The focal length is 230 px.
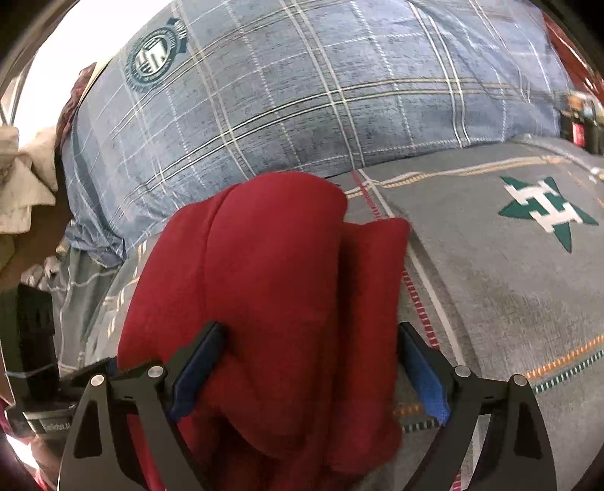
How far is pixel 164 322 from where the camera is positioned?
0.12 m

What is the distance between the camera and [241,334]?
101 mm

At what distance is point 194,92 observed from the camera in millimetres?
262

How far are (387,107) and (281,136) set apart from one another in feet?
0.47

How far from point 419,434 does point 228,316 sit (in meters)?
0.11

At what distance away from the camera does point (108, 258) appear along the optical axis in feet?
1.40

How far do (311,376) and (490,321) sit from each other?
3.91 inches

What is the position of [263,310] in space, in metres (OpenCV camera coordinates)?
(-0.018, 0.026, 0.102)

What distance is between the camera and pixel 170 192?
35.2 centimetres

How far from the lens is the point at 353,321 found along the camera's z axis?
107 millimetres

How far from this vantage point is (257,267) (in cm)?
11.3

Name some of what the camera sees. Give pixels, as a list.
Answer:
- green star [547,211]

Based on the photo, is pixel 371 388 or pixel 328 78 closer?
pixel 371 388

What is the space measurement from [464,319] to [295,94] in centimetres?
29.7

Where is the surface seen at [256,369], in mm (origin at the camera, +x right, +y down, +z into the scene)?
(-21, 51, 91)

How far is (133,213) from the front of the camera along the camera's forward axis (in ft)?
1.25

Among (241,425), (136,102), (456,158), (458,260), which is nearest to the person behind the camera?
(241,425)

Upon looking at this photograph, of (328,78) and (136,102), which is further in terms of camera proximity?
(136,102)
